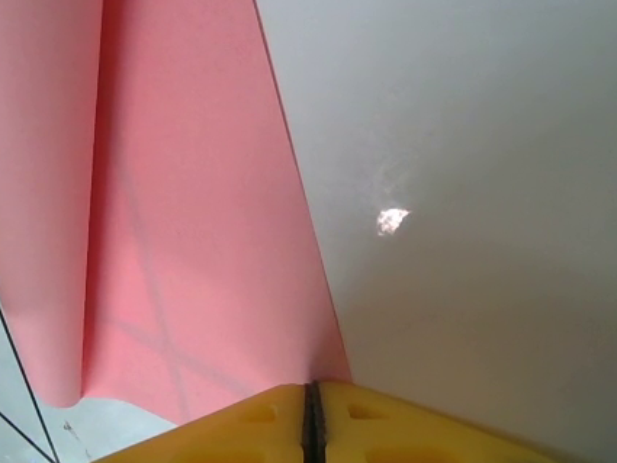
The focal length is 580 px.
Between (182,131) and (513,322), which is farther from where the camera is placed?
(182,131)

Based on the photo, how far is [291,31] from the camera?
0.218 ft

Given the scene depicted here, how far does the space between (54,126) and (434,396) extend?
71 millimetres

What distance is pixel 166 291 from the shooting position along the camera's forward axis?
11.1cm

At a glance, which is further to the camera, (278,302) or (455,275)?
(278,302)

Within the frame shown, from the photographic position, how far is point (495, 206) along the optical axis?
60 mm

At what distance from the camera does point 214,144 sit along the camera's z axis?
83mm

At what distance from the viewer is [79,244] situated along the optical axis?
0.11m

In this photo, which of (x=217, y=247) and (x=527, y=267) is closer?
(x=527, y=267)

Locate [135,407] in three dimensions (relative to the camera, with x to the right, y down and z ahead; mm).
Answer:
(-44, 45, 148)

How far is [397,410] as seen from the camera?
7.9 centimetres

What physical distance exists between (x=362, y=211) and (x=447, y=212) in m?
0.01

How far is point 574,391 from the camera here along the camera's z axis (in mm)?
64

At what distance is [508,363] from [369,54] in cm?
3.9

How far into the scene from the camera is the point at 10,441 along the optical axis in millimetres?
268

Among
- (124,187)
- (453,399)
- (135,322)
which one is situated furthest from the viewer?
(135,322)

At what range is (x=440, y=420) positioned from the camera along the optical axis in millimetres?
76

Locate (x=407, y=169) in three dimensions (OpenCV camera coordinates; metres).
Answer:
(0.011, -0.007, 0.065)

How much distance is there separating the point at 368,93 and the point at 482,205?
0.058 ft

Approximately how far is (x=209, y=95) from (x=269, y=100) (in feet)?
0.04

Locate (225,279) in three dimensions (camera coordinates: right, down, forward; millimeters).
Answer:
(-14, 8, 97)

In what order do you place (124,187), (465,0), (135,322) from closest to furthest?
1. (465,0)
2. (124,187)
3. (135,322)
